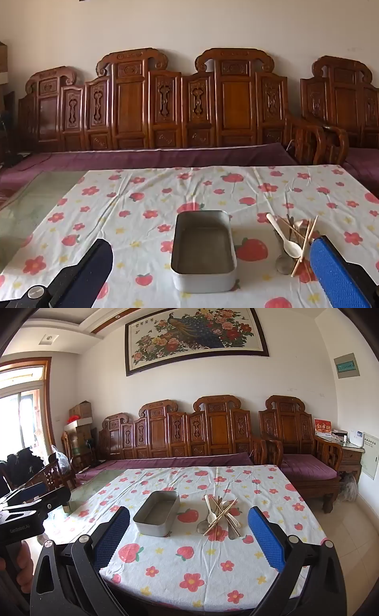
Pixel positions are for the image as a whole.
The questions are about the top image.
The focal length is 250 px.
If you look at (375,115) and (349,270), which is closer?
(349,270)

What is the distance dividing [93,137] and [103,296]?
55.94 inches

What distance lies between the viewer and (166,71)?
1.57m

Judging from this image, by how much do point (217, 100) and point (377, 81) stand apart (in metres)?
1.30

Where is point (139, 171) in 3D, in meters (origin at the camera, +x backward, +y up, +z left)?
(-0.964, -0.067, 0.201)

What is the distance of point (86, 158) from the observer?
4.910ft

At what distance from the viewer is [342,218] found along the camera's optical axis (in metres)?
0.58

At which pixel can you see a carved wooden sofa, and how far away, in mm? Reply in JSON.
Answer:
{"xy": [172, 123], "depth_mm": 1599}

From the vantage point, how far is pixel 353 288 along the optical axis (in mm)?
63

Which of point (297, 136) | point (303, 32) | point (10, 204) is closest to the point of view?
point (10, 204)

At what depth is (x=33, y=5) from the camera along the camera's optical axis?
149.1 cm

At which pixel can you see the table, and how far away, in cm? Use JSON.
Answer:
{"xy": [25, 215], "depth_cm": 67.0}

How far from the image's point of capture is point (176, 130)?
5.251ft

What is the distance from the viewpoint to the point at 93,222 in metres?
0.64

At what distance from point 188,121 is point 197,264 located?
1.20 m

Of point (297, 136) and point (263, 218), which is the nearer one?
point (263, 218)

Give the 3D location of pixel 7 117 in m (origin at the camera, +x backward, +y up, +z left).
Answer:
(-1.480, 0.306, 1.402)

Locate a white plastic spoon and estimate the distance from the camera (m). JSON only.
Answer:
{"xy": [293, 250], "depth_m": 0.474}

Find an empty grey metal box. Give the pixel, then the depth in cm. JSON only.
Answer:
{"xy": [205, 253], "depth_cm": 51.0}

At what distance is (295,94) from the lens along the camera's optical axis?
5.117ft

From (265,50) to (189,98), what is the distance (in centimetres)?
61.7
